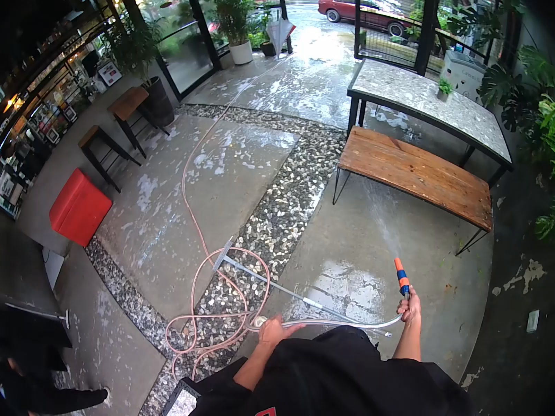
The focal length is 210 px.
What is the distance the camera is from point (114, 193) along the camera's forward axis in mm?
2010

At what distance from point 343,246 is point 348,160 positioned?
58.8 centimetres

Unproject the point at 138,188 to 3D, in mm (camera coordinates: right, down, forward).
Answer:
(-1548, -232, 2000)

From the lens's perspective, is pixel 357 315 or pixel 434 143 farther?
pixel 434 143

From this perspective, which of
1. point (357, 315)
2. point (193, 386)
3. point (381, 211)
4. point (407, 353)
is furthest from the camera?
point (357, 315)

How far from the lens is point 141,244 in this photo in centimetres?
162.1

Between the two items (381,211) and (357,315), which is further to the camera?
(357,315)

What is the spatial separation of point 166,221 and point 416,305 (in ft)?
6.066

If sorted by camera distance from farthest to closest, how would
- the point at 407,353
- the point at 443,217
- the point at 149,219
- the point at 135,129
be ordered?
1. the point at 135,129
2. the point at 149,219
3. the point at 443,217
4. the point at 407,353

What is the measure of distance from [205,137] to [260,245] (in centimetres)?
143.9

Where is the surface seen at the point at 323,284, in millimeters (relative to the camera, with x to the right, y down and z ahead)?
(296, 484, 1277)

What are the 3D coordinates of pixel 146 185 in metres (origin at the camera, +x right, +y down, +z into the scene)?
(-1.418, -0.264, 1.991)

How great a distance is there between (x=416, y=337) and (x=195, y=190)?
6.150ft

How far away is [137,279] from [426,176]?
2280mm

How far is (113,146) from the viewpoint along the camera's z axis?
6.641ft

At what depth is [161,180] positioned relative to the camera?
1.977 meters

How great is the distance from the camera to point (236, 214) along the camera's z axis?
5.326ft

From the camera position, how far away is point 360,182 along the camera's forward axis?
1.569 m

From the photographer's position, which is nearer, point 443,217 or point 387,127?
point 443,217

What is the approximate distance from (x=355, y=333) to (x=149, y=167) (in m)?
2.505

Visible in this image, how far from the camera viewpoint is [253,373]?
0.356 metres

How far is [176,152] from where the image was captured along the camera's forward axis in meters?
2.155

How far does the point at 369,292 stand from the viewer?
47.02 inches
